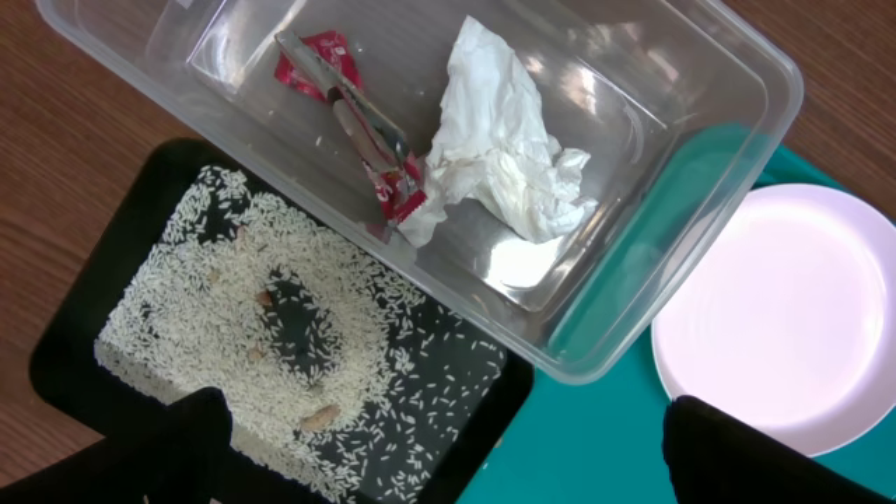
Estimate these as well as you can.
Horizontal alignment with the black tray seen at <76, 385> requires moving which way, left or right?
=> left
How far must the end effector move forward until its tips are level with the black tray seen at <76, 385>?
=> 157 millimetres
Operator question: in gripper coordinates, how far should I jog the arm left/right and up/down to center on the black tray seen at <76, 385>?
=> left: 246 millimetres, down: 137 millimetres
